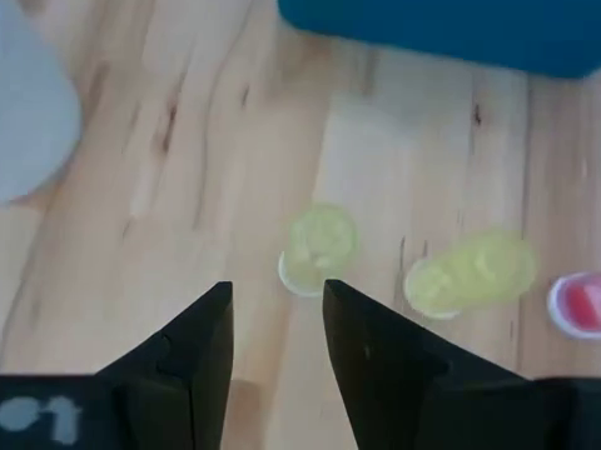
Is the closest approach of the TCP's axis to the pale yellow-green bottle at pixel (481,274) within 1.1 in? No
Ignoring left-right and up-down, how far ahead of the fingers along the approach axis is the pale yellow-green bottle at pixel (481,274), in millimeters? Looking down the gripper's axis, the fingertips are behind the pale yellow-green bottle at pixel (481,274) by 15 mm.
